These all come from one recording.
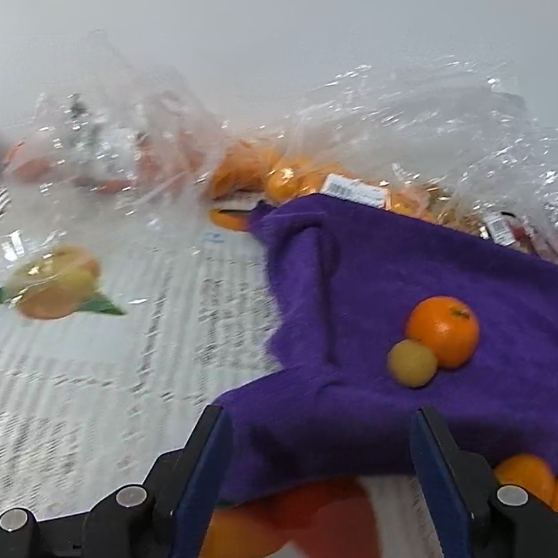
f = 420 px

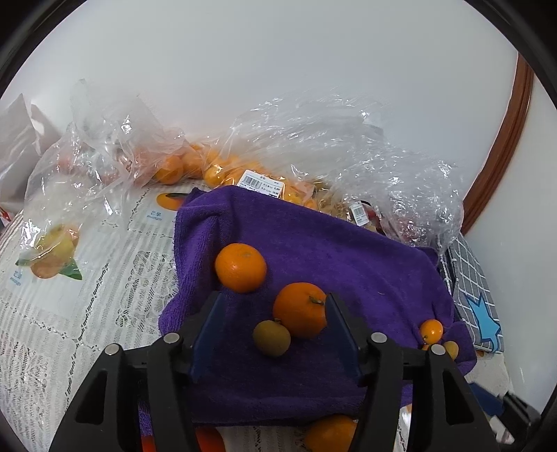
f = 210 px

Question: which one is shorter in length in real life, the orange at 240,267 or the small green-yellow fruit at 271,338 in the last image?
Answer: small green-yellow fruit

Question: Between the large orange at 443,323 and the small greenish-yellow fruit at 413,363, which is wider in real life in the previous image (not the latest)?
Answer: large orange

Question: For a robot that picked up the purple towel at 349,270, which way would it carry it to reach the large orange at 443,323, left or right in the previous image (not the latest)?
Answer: right

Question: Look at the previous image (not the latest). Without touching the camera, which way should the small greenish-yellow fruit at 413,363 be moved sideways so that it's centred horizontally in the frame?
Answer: left

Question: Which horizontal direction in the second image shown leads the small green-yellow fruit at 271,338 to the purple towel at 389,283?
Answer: right

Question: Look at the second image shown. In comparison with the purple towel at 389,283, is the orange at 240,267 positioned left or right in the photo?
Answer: left

